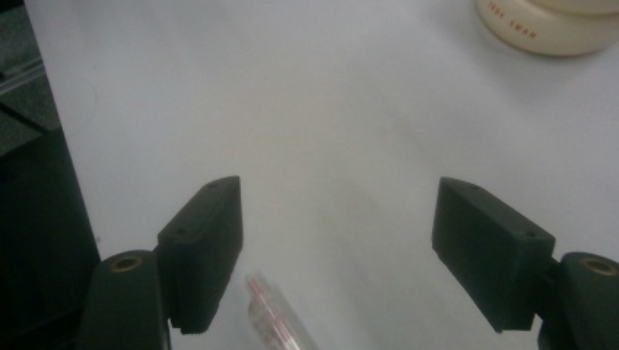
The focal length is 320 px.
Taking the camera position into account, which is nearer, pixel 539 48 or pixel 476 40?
pixel 539 48

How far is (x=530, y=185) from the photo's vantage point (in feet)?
0.598

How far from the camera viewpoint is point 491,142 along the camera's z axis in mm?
195

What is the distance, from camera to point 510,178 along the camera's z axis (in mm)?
185

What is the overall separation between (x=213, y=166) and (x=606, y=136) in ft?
0.792

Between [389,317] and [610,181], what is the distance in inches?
5.86

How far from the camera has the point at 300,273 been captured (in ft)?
0.572

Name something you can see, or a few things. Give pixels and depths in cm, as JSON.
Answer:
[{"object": "tube", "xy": [273, 315], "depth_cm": 16.7}]

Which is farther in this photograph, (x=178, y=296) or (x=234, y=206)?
(x=234, y=206)

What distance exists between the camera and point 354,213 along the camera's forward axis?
0.185 metres

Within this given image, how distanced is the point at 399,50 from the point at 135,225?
0.212 metres

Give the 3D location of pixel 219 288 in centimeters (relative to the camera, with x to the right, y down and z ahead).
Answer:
(-2.2, 2.8, 7.7)

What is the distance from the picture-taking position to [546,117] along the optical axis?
7.80 inches

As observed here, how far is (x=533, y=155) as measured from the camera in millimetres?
189

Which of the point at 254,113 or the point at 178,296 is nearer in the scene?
the point at 178,296

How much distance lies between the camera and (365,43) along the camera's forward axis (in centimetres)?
23.3

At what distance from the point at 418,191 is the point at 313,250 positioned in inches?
2.76

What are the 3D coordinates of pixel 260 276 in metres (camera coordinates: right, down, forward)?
(-0.027, 0.056, 0.175)
